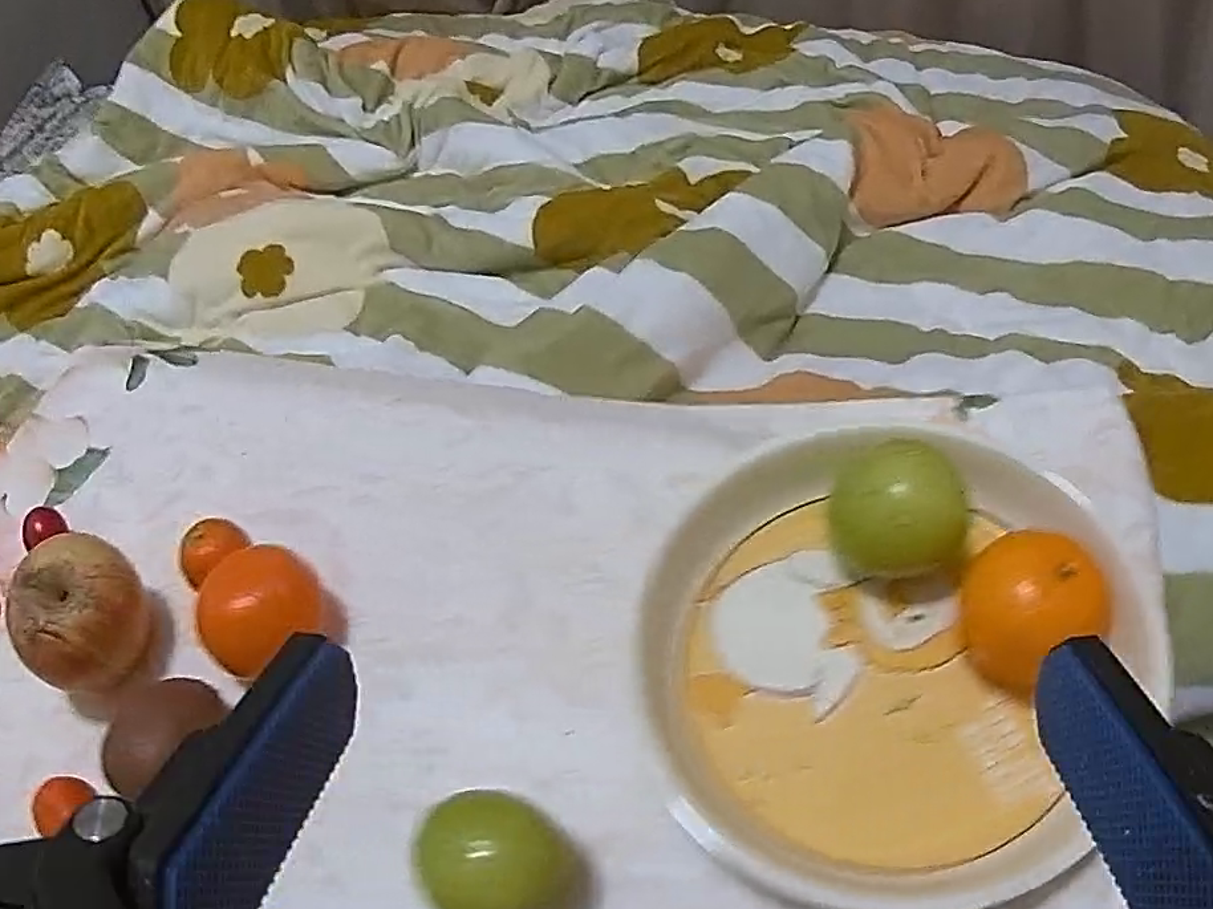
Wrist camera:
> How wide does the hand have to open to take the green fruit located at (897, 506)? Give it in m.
0.053 m
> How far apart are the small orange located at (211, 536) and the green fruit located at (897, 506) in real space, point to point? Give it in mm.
289 mm
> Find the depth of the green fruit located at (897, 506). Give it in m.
0.288 m
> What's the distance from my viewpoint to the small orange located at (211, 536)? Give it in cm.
31.3 cm
